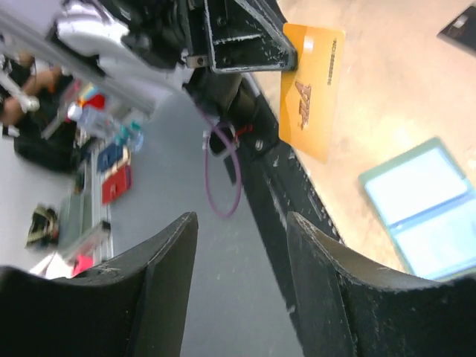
**how much left or right till im lined up with the orange-gold card at (309, 87)
I need it in centimetres. Count right as positive.**
+4.4

**How far away along the pointing direction is the orange-gold card at (309, 87) from the gripper fingertips? I need it in centimetres.**
8.8

